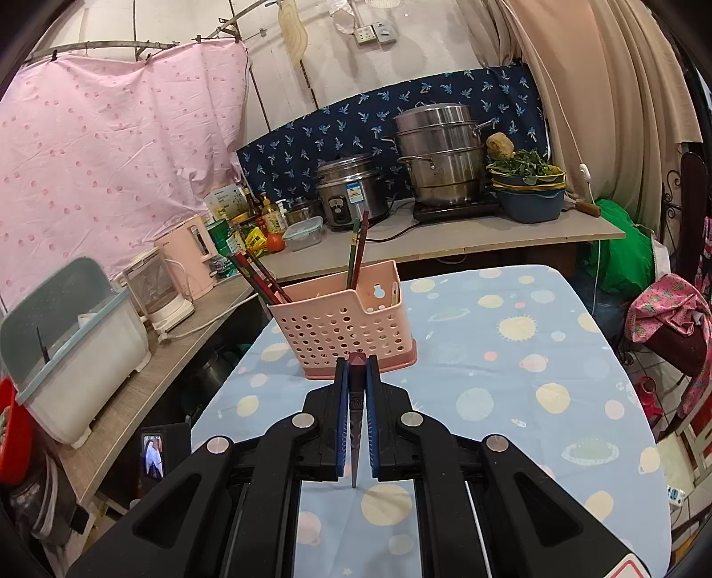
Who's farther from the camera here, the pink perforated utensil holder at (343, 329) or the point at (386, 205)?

point at (386, 205)

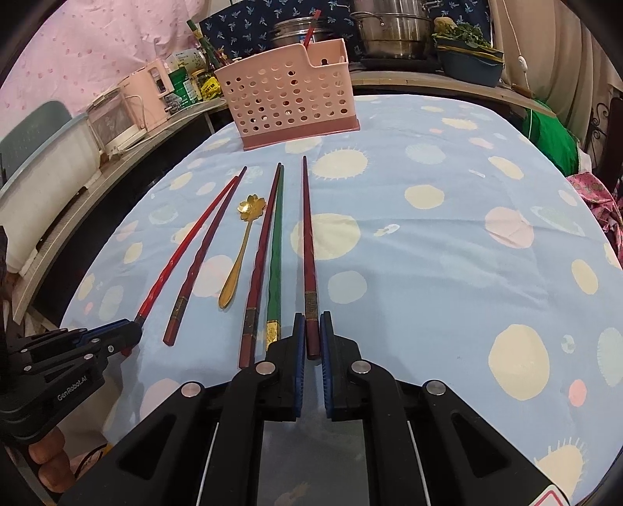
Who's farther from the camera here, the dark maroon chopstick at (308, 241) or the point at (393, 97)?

point at (393, 97)

